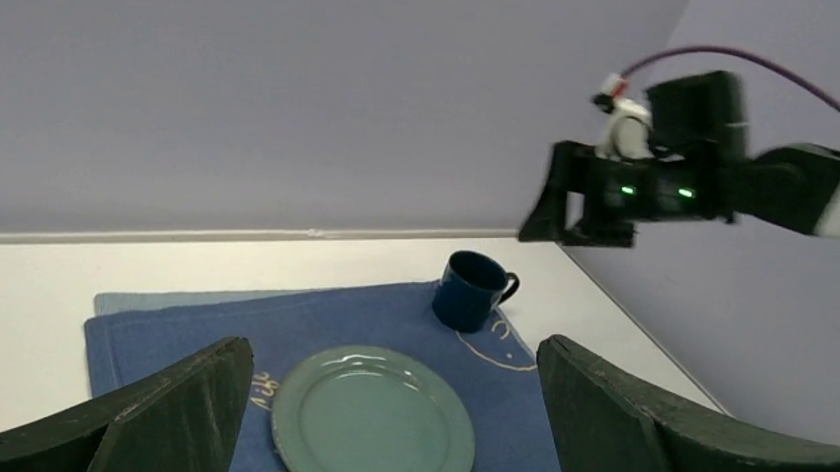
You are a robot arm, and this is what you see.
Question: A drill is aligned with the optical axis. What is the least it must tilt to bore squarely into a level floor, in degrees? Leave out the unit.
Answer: 60

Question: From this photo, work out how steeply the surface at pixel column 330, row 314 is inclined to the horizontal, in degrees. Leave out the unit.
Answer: 1

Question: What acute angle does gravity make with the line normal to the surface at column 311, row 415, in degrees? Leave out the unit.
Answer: 2

